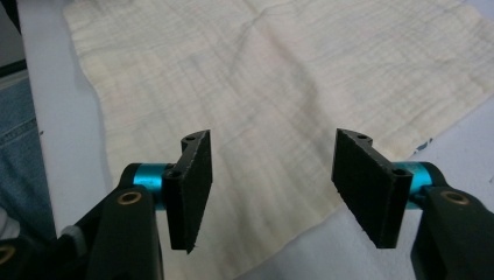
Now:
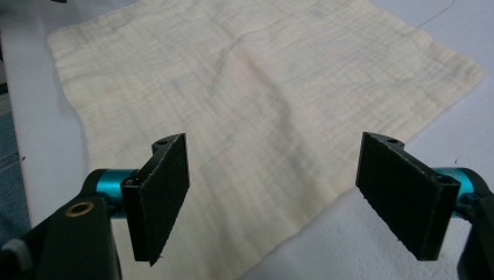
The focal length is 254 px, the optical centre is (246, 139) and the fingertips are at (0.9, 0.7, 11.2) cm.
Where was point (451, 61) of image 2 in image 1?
out of view
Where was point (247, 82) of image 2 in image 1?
[270, 59]
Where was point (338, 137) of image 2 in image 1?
[368, 121]
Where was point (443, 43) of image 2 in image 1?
[492, 21]
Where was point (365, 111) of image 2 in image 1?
[399, 94]
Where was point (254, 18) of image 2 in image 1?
out of view
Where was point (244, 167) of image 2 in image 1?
[265, 150]
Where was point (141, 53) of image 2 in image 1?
[159, 26]
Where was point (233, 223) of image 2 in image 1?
[253, 208]
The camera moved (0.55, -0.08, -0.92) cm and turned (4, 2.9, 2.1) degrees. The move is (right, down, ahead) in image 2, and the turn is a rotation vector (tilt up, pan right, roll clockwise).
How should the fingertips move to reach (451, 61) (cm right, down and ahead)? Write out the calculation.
Match in image 1: out of view, so can't triangulate
Estimated depth ≈ 20.0 cm
Right of the camera ≈ 16.3 cm
Down from the camera ≈ -6.2 cm
Offset = (right, down, depth) - fingertips = (16.3, -6.2, 20.0) - (0.9, 0.7, 11.2) = (15.4, -6.9, 8.8) cm
Between the fingers? no
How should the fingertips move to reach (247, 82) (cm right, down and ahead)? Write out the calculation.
Match in image 1: (270, 59)
Lens distortion: small
Without the rotation = (270, 59) rotated by (-4, -2.9, -2.1) degrees = (254, 78)
Parallax in x = 254 - 247 = 7 px, too small to triangulate
Estimated depth ≈ 19.8 cm
Right of the camera = (x - centre x) × depth / focal length = (247 - 246) × 19.8 / 254 = 0.1 cm
Down from the camera = (y - centre y) × depth / focal length = (82 - 139) × 19.8 / 254 = -4.4 cm
Offset = (right, down, depth) - fingertips = (0.1, -4.4, 19.8) - (0.9, 0.7, 11.2) = (-0.8, -5.1, 8.6) cm
Between the fingers? no
